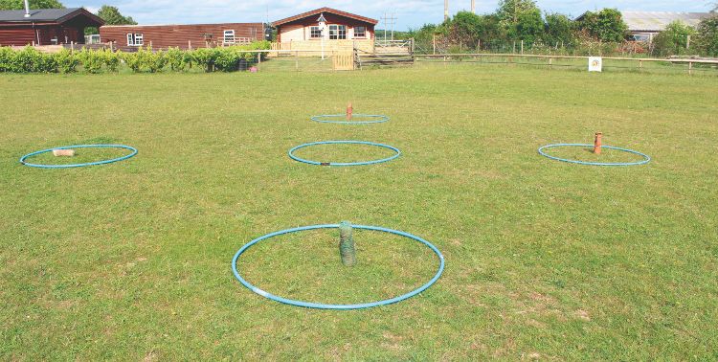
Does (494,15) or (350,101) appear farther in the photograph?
(494,15)

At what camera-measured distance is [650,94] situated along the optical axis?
17812mm

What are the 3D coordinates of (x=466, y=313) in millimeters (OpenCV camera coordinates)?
(771, 949, 3852)

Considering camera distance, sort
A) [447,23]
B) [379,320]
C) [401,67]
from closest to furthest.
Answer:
[379,320]
[401,67]
[447,23]

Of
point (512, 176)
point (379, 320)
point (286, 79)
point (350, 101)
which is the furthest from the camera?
point (286, 79)

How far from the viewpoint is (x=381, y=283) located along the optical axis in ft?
14.0

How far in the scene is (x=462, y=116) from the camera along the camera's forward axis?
13.1m

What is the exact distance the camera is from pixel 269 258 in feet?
15.6

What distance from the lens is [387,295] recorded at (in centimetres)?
409

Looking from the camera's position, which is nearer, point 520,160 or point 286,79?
point 520,160

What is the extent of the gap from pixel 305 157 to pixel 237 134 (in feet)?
8.15

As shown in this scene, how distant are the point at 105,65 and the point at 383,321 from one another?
89.5 feet

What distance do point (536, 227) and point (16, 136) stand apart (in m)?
9.76

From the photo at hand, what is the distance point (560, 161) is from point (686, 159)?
216 cm

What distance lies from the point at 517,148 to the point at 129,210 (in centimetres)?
633

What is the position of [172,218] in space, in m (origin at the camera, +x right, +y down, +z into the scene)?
(-2.00, 0.41, 5.77)

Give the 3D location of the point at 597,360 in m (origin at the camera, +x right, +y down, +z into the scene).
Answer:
(1.49, 1.12, 3.35)

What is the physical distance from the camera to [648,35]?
4991 cm

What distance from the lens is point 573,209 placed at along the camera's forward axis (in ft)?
20.1

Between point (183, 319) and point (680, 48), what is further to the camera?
point (680, 48)

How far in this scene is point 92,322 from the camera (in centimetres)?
374

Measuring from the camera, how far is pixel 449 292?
13.6 feet

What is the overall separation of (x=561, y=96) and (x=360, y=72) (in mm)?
12165
